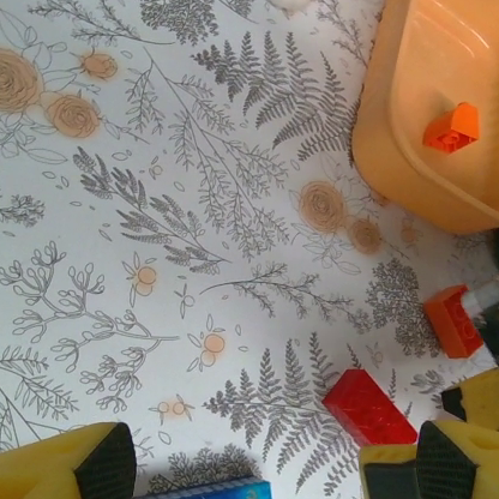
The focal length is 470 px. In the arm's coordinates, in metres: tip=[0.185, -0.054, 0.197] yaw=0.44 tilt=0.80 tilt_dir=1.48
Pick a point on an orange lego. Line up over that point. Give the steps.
Orange lego: at (450, 132)
Where the gripper would land: (117, 401)
Error right in the picture ≈ 0.240 m
Error up in the picture ≈ 0.202 m
Picture right, in the arm's axes = (cos(yaw), sin(yaw)) = (cos(0.44), sin(0.44)) = (0.905, 0.426)
Picture up, in the arm's axes = (-sin(yaw), cos(yaw)) = (-0.426, 0.905)
Move = error right * picture right + error up * picture up = 0.240 * (0.905, 0.426) + 0.202 * (-0.426, 0.905) = (0.131, 0.285) m
New position = tip + move = (0.185, -0.054) + (0.131, 0.285) = (0.316, 0.231) m
Distance to move = sqrt(0.131^2 + 0.285^2) = 0.314 m
Lined up to begin with (within 0.02 m)? 0.314 >= 0.02, so no
